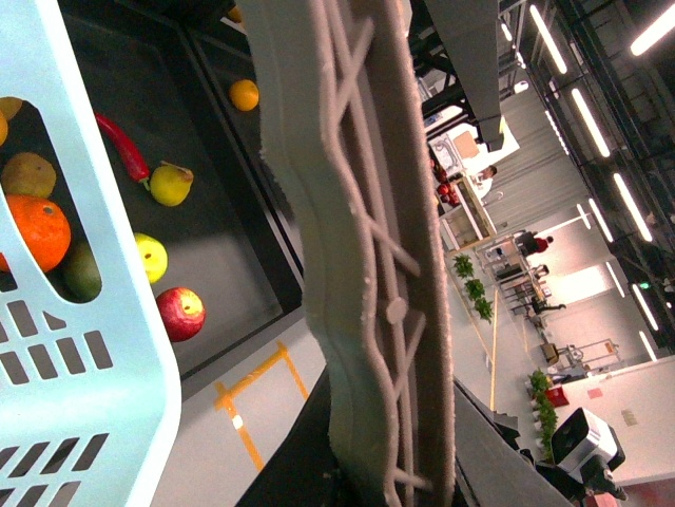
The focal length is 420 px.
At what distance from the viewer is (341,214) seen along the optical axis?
62 millimetres

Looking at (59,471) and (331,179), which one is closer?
(331,179)

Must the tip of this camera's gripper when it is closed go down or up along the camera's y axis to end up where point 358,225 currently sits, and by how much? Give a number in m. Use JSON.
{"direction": "up", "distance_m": 0.026}

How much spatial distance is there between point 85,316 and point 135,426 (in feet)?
0.212

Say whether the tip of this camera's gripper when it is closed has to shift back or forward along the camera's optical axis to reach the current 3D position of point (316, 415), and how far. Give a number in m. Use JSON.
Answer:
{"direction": "back", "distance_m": 0.029}

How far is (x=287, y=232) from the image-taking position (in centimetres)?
98.9

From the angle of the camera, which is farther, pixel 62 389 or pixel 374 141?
pixel 62 389

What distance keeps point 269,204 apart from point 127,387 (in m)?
0.771

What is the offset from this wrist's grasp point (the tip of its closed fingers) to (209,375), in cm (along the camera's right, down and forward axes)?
(-20.0, 15.5, 52.8)

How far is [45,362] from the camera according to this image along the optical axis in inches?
9.33

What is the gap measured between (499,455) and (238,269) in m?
0.846

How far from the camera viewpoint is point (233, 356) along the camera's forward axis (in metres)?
0.685

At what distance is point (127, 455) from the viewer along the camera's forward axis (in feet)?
0.673

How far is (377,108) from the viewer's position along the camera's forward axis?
0.065 metres

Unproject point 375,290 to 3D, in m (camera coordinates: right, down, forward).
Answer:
(0.006, 0.005, 0.063)

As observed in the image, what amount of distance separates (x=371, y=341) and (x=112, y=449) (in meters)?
0.207

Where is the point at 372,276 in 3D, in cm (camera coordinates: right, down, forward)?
(0.5, 0.3, 6.2)

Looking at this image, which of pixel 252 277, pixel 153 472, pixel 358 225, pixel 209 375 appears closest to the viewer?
pixel 358 225

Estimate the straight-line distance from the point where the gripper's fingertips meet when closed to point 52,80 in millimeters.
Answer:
194

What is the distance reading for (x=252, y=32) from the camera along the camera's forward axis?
0.211 ft

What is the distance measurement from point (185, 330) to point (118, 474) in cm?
44.6

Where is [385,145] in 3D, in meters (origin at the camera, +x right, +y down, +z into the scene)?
(0.008, -0.017, 0.065)

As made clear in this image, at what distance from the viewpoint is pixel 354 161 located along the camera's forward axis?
0.064 meters

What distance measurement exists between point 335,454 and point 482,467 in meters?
0.022

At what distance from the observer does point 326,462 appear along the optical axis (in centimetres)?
6.3

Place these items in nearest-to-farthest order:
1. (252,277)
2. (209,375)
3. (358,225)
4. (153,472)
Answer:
(358,225) → (153,472) → (209,375) → (252,277)

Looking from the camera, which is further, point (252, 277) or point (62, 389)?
point (252, 277)
